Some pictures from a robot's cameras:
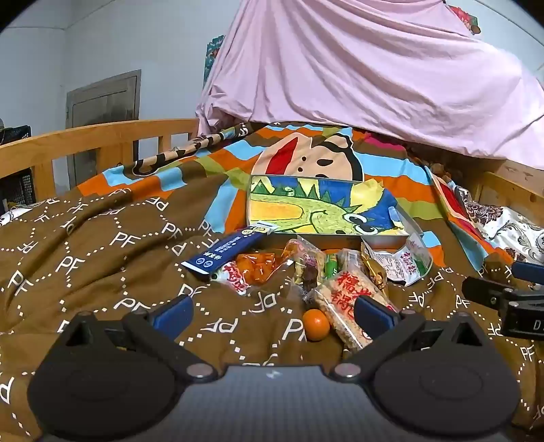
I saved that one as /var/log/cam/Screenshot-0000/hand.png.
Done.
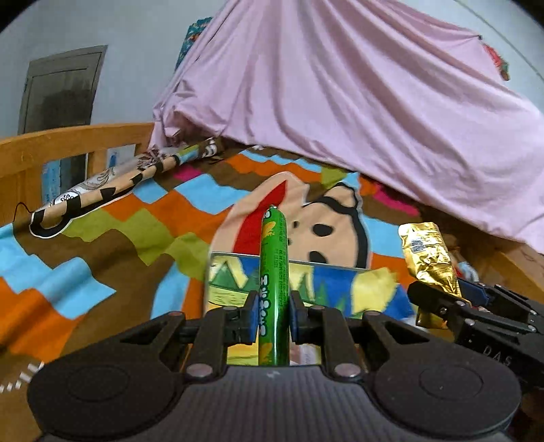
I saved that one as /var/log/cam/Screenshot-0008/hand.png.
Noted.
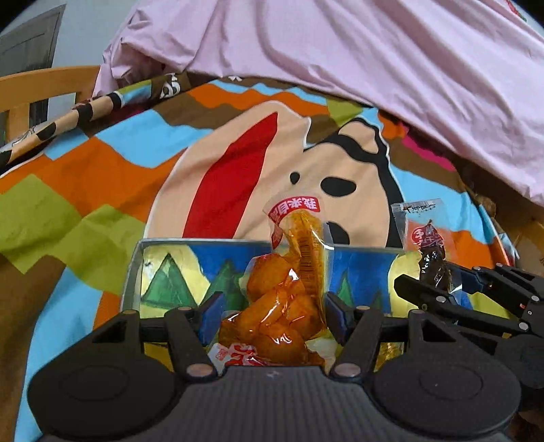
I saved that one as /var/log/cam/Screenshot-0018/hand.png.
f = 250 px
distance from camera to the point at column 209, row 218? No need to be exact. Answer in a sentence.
From the lens, the point at column 209, row 218 is about 0.23 meters away.
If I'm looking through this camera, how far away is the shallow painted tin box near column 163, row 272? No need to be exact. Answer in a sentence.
Seen from the camera, the shallow painted tin box near column 163, row 272 lies at a depth of 0.19 meters.
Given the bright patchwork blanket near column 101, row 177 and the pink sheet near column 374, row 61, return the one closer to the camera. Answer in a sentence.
Looking at the bright patchwork blanket near column 101, row 177 and the pink sheet near column 374, row 61, the camera sits closer to the bright patchwork blanket.
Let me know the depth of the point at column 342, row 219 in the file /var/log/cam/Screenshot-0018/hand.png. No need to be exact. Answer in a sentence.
Relative to the camera, the point at column 342, row 219 in the file /var/log/cam/Screenshot-0018/hand.png sits at a depth of 0.28 meters.
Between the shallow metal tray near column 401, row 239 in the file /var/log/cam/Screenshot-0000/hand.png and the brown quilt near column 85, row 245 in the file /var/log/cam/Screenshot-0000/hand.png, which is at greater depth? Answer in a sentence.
Of the shallow metal tray near column 401, row 239 in the file /var/log/cam/Screenshot-0000/hand.png and the brown quilt near column 85, row 245 in the file /var/log/cam/Screenshot-0000/hand.png, the one with the larger depth is the shallow metal tray.
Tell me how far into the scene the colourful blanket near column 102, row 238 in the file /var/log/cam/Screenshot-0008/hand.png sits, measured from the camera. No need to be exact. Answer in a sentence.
The colourful blanket near column 102, row 238 in the file /var/log/cam/Screenshot-0008/hand.png appears at a camera distance of 0.24 meters.
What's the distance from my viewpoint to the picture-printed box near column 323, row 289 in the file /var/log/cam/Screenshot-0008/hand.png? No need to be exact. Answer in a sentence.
The distance between the lens and the picture-printed box near column 323, row 289 in the file /var/log/cam/Screenshot-0008/hand.png is 0.42 meters.
